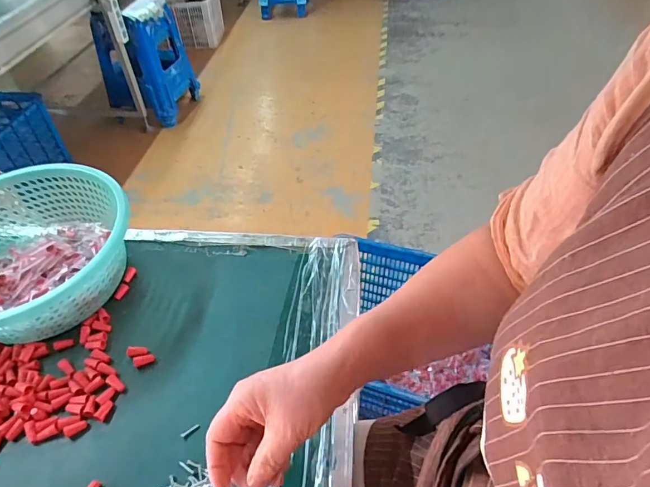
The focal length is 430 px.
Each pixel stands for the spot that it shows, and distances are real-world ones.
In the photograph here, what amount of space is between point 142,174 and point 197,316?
161.4 centimetres

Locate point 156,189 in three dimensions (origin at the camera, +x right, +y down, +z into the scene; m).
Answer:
(-0.764, -0.243, 1.913)

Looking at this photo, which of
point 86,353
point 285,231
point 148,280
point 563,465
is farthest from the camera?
point 285,231

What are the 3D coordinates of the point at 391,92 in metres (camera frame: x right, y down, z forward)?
(0.393, -0.903, 2.637)

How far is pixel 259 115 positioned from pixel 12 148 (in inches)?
46.66

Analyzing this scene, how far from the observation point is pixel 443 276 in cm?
38.6

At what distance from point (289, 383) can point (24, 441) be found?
0.339m

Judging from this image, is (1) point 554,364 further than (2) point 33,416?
No

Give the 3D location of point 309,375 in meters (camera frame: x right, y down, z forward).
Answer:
(-0.012, 0.102, 0.334)

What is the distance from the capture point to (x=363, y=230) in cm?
189.0

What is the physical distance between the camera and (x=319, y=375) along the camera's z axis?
0.334 m

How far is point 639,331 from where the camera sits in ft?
0.594

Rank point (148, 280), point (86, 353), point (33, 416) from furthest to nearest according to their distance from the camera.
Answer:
point (148, 280) → point (86, 353) → point (33, 416)

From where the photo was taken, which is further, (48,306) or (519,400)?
(48,306)

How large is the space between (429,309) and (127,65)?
229.4 cm

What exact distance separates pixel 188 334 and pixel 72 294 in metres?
0.146

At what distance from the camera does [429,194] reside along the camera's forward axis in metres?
1.930

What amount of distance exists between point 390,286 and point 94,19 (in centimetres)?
185.3

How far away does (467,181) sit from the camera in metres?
2.011

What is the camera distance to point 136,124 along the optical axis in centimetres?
237.4

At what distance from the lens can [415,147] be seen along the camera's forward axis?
218.7 cm

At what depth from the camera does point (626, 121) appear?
0.754 feet

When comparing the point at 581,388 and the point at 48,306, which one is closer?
the point at 581,388
